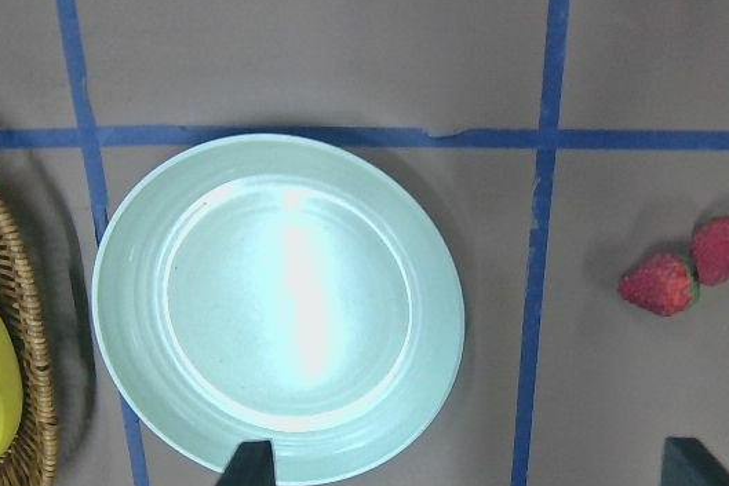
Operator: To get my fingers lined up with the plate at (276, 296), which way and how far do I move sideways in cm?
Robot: 9.4 left
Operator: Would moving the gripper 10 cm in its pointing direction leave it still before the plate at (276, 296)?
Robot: yes
